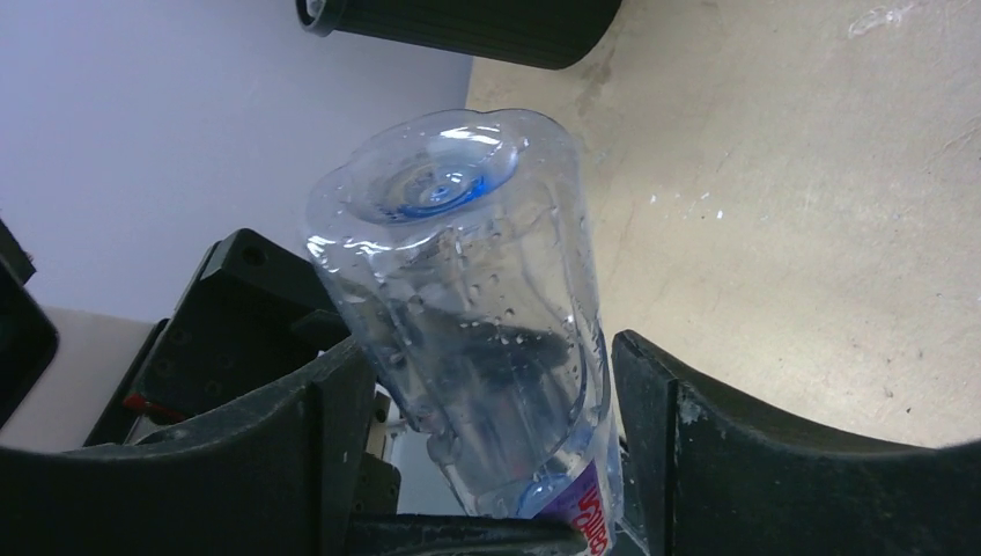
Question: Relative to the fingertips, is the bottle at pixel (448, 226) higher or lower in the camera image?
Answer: higher

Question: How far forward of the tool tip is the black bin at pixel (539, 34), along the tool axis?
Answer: roughly 41.1 centimetres

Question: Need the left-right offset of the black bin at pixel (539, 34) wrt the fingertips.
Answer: 4.1 centimetres right

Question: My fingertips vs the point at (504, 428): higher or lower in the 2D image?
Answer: higher

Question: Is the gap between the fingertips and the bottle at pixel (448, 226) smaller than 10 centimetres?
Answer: yes

